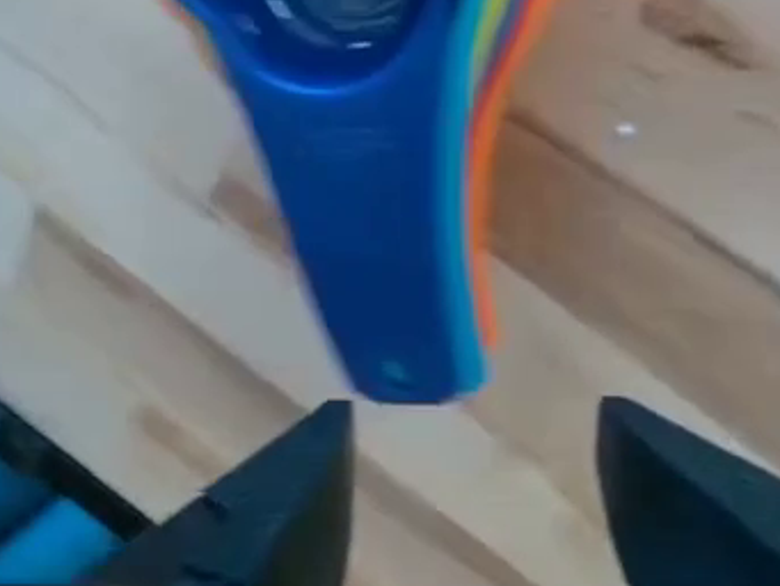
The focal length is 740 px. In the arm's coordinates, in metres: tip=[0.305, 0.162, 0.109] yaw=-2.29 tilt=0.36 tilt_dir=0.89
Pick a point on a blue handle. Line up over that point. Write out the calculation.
Blue handle: at (383, 323)
Spot straight below the gripper: (599, 227)
Offset right in the picture ≈ -0.038 m
Offset up in the picture ≈ -0.010 m
Picture right, in the arm's axes = (cos(yaw), sin(yaw)) = (cos(-2.29), sin(-2.29)) = (-0.659, -0.752)
Picture up, in the arm's axes = (-sin(yaw), cos(yaw)) = (0.752, -0.659)
Move = offset right × picture right + offset up × picture up = -0.038 × (-0.659, -0.752) + (-0.010) × (0.752, -0.659) = (0.018, 0.035) m
New position = tip + move = (0.305, 0.162) + (0.018, 0.035) = (0.323, 0.197) m
Length of the move = √(0.018² + 0.035²) = 0.039 m
Lined up before moving (within 0.02 m)? 0.039 ≥ 0.02, so no
